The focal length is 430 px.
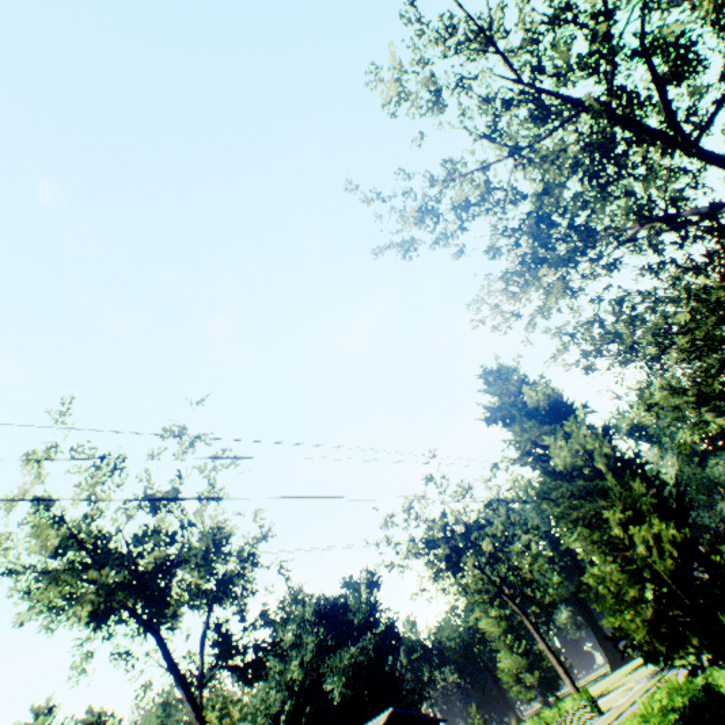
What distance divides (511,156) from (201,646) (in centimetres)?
2874

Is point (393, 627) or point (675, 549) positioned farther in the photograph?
point (393, 627)

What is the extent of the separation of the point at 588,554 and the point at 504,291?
1434cm

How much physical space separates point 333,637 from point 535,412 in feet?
167

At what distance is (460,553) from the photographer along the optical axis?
47.5 m

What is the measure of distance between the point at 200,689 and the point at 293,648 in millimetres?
42746

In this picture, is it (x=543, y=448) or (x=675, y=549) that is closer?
(x=675, y=549)

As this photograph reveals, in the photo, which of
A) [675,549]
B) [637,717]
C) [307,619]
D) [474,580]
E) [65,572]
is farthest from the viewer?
[474,580]

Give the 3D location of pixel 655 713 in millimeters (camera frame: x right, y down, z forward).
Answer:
(6846, 8211, 11092)

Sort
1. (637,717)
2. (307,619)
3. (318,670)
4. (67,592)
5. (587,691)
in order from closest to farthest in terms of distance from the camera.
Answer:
(637,717) < (67,592) < (587,691) < (318,670) < (307,619)

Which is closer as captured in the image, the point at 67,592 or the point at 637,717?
the point at 637,717

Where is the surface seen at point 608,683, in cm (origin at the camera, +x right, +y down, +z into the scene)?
(3368, 4390, 6426)

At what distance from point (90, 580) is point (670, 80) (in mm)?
33617

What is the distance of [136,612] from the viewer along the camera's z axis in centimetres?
2348

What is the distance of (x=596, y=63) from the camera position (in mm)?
14514

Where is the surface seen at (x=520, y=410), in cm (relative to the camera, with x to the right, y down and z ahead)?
(811, 241, 2307)

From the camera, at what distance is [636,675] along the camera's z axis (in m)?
53.6

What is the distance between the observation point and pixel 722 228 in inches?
700

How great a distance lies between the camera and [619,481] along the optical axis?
19433 mm

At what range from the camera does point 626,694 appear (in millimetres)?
40075

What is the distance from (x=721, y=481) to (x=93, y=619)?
295 ft

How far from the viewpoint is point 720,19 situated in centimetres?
1288

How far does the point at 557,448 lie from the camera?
21.1 m
